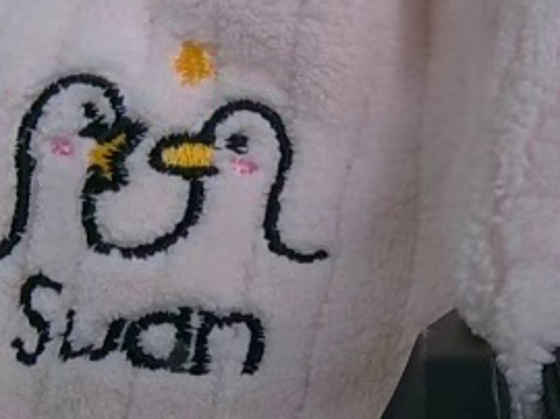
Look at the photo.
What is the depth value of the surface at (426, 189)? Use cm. ~11.1 cm
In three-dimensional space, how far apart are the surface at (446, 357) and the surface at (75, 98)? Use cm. ~7.4 cm
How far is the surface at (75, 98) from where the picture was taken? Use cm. ~12.5 cm
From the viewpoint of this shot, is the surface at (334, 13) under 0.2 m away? Yes
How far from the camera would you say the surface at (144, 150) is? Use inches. ~4.8 in
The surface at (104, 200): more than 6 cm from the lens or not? Yes
